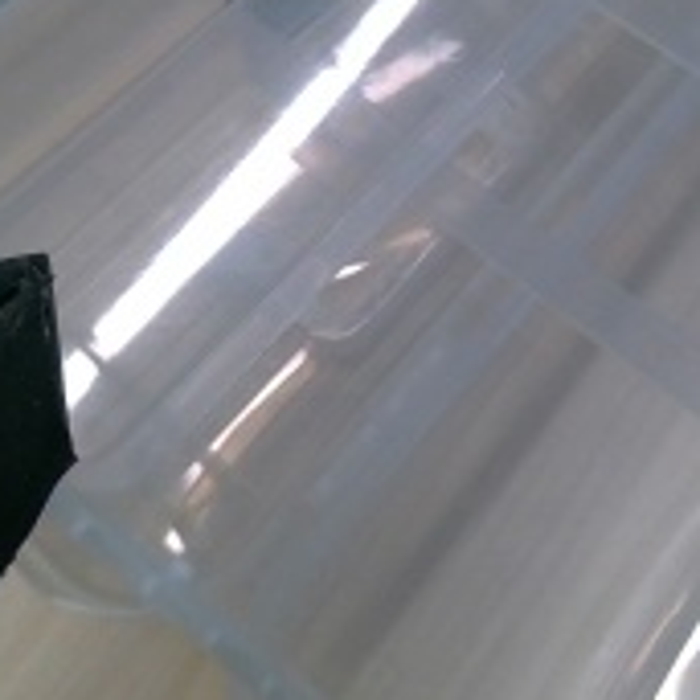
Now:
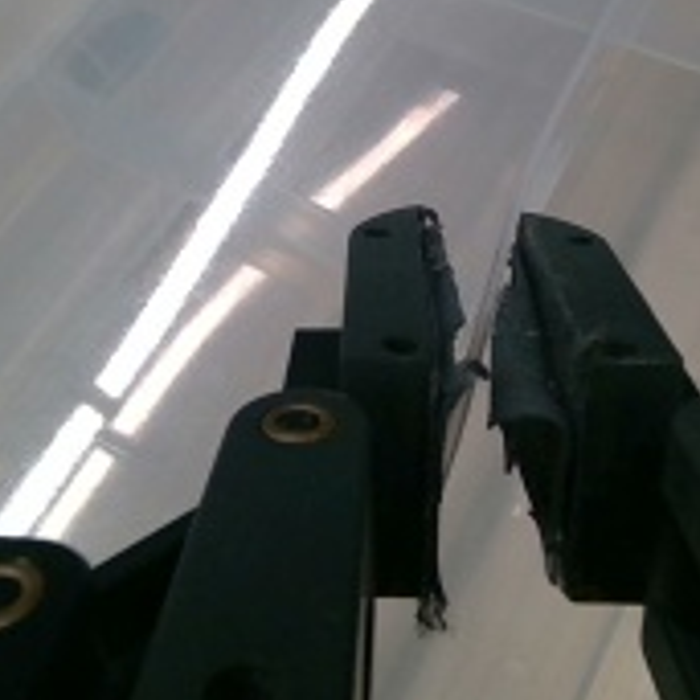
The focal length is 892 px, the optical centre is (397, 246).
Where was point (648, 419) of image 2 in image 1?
on the gripper
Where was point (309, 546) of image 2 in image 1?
on the gripper
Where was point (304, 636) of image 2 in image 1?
on the gripper
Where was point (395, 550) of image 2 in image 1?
on the gripper
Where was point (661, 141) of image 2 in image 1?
out of view
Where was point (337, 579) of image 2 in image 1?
on the gripper
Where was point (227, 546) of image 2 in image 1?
on the gripper
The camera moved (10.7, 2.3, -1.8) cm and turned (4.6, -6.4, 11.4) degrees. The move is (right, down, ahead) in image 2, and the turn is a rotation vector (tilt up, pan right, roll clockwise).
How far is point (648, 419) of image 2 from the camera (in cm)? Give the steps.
In image 1: it moves with the camera, so can't triangulate
Estimated depth ≈ 7.8 cm
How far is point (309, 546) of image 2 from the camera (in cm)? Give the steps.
In image 1: it moves with the camera, so can't triangulate
Estimated depth ≈ 5.9 cm
